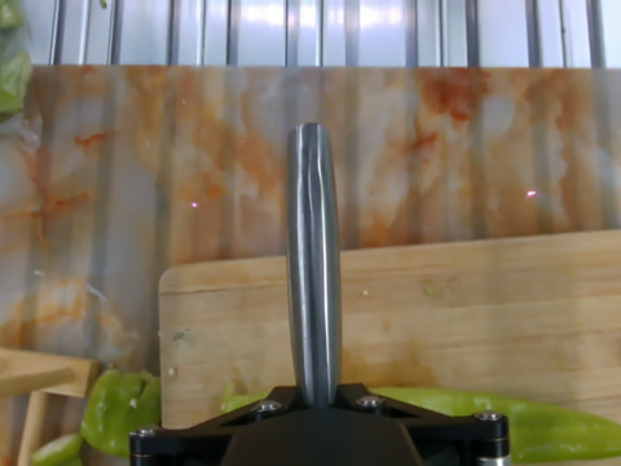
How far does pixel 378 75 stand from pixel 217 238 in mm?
151

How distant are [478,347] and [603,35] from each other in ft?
0.74

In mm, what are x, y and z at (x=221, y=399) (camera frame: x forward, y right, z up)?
(340, -51, -97)

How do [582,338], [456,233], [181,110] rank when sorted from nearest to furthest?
1. [582,338]
2. [456,233]
3. [181,110]

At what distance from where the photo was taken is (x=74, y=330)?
370mm

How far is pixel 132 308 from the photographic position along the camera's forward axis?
37.0 centimetres

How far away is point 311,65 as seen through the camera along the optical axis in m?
0.39

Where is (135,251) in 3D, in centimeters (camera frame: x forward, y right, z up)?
(37.7, -11.2, -1.2)

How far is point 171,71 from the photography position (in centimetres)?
39.8

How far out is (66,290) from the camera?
0.38m

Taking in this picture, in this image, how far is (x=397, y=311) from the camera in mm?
343

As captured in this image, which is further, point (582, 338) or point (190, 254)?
point (190, 254)

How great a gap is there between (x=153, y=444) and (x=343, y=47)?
1.066 feet

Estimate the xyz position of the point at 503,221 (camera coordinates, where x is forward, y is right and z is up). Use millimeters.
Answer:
(366, 122, 7)

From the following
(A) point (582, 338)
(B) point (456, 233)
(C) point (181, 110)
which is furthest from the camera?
(C) point (181, 110)

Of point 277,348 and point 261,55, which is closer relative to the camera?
point 277,348

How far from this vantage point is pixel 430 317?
34.2cm

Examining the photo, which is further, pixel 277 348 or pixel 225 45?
pixel 225 45

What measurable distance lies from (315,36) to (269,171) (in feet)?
0.32

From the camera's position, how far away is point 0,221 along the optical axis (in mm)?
386

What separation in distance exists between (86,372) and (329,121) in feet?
0.71

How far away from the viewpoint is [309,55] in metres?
0.40

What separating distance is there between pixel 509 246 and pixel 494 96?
0.10 meters
